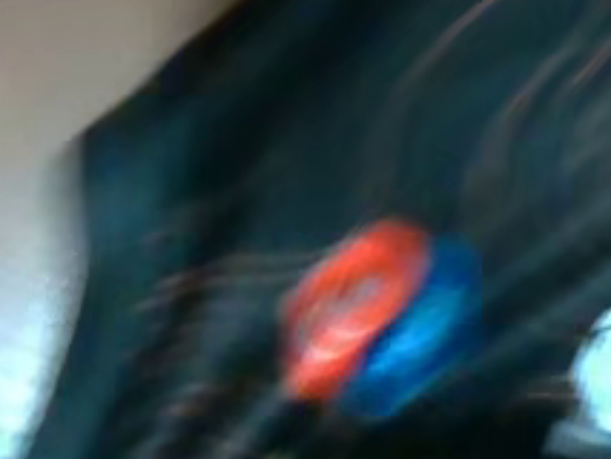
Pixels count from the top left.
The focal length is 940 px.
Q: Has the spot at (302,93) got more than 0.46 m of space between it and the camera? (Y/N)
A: N
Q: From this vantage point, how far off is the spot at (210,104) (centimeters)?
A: Roughly 19.9 cm.
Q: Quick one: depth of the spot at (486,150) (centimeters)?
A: Looks like 20.1 cm.
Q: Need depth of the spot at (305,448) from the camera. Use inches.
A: Roughly 8.2 in from the viewpoint.
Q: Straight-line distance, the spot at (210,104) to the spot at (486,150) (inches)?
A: It comes to 2.3 in.
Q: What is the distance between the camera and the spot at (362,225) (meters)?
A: Roughly 0.203 m.
